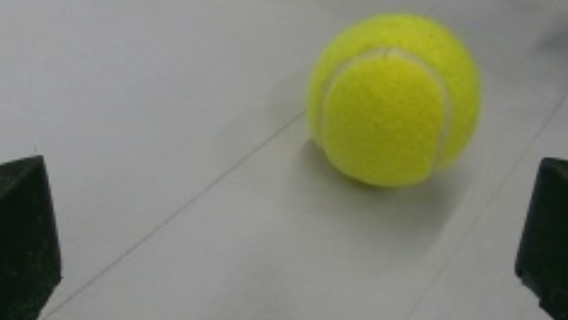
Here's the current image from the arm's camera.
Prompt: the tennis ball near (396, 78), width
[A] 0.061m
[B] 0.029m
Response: A

